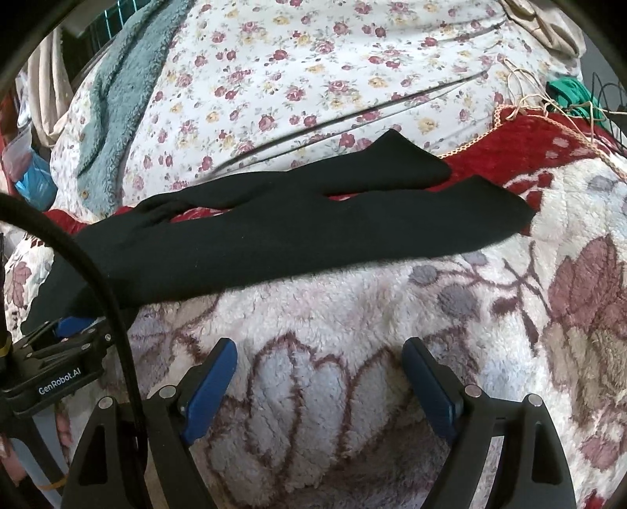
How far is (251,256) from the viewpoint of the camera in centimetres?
16.0

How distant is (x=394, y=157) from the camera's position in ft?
0.84

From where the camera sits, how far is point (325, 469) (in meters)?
0.08

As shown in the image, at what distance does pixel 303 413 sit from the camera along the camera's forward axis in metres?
0.10

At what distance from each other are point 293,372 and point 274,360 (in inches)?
0.49

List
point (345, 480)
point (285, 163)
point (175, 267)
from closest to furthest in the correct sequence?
point (345, 480), point (175, 267), point (285, 163)

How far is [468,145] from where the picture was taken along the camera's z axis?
0.25m

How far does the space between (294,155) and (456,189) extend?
221 mm

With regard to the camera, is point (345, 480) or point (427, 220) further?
point (427, 220)

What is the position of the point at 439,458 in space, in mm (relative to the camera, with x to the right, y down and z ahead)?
(53, 77, 72)

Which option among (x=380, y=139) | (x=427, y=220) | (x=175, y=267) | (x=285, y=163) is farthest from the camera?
(x=285, y=163)

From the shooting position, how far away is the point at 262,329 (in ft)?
0.43

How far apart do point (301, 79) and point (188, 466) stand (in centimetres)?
41.6

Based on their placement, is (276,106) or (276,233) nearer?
(276,233)

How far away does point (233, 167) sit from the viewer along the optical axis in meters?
0.33

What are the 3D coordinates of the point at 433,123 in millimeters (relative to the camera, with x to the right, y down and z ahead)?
(164, -215, 256)

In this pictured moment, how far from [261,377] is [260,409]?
0.67 inches

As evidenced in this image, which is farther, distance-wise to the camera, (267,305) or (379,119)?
(379,119)

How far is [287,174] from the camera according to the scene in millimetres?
253

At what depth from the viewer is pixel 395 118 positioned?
0.27 meters

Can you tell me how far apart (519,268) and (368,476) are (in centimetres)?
19.3

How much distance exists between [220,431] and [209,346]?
0.163 feet

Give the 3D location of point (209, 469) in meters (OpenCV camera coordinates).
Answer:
(-0.049, 0.088, 0.077)
